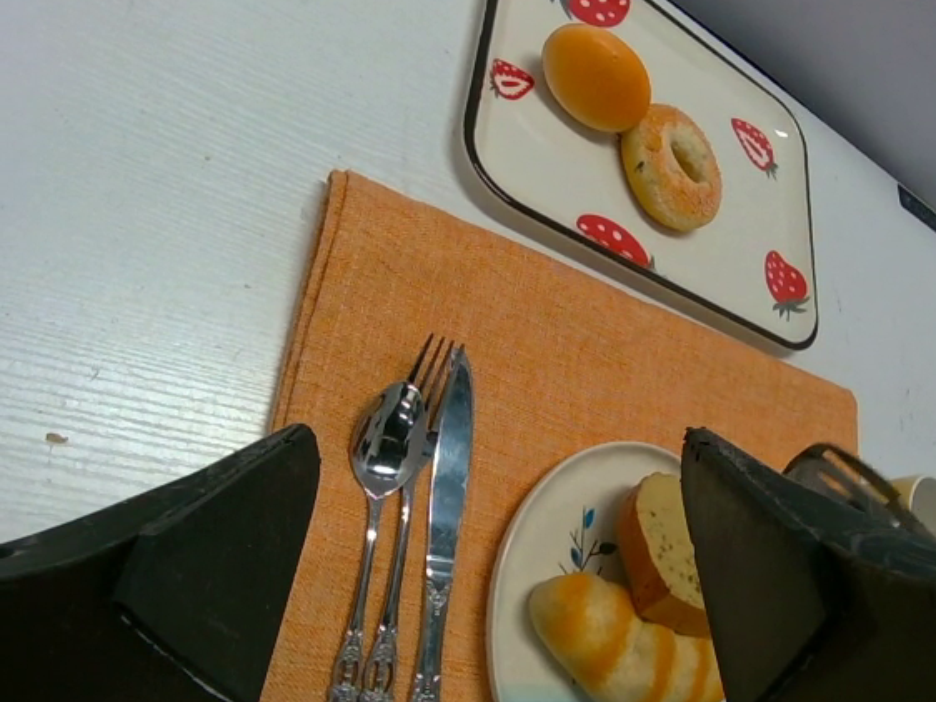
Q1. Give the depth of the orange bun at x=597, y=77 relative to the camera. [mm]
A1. Its depth is about 436 mm.

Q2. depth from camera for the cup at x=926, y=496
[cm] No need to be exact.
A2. I'd say 42 cm.

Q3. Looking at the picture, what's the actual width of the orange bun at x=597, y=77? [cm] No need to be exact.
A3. 6 cm or so.

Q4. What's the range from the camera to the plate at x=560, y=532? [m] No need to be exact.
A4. The plate at x=560, y=532 sits about 0.36 m away.

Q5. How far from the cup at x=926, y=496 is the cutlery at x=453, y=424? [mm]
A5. 317 mm

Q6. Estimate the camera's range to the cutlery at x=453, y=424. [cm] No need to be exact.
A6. The camera is 34 cm from the cutlery at x=453, y=424.

